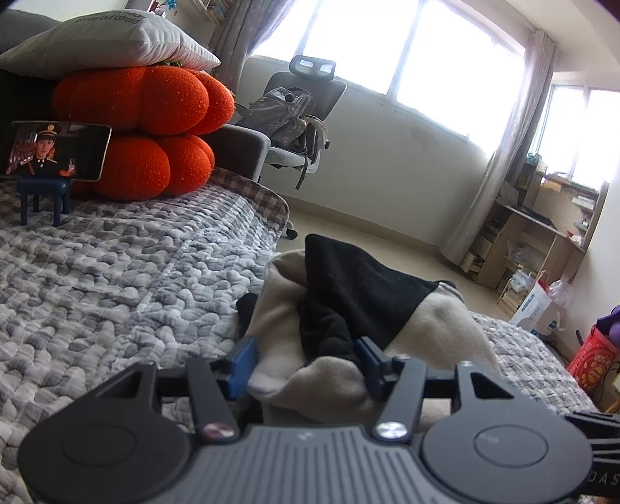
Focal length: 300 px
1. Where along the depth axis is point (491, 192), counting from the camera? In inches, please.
Roughly 80.7 inches.
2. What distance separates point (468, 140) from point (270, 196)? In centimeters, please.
Approximately 220.9 centimeters.
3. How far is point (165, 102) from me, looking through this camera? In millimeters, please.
Depth: 360 millimeters.
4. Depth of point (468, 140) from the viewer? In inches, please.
It's roughly 83.9 inches from the lens.
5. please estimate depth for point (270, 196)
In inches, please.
Its depth is about 27.1 inches.
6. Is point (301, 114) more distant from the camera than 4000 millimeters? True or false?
false
